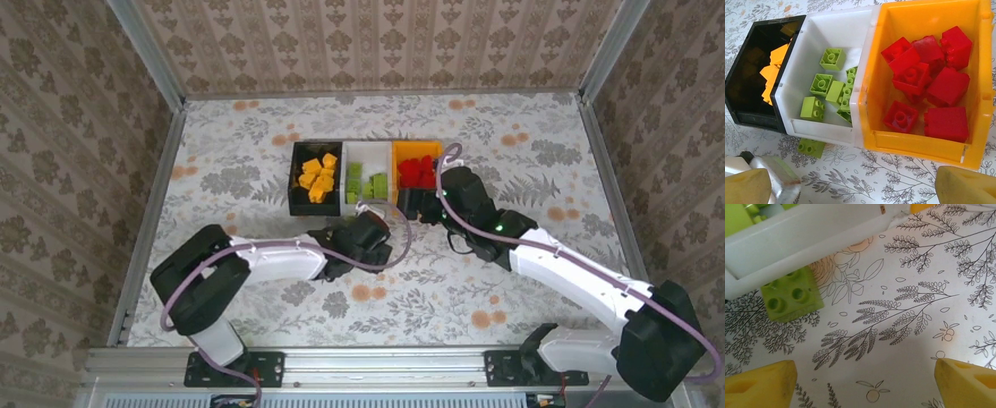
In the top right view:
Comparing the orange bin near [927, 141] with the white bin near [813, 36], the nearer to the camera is the orange bin.
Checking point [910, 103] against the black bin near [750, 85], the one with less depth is point [910, 103].
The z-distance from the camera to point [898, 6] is twenty-five centimetres.
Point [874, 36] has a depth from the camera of twenty-five centimetres.
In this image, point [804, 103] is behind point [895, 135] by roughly eight centimetres.
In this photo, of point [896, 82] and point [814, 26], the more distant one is point [814, 26].
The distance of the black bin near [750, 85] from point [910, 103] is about twenty-eight centimetres.
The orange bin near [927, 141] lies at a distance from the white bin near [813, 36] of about twenty-two centimetres.
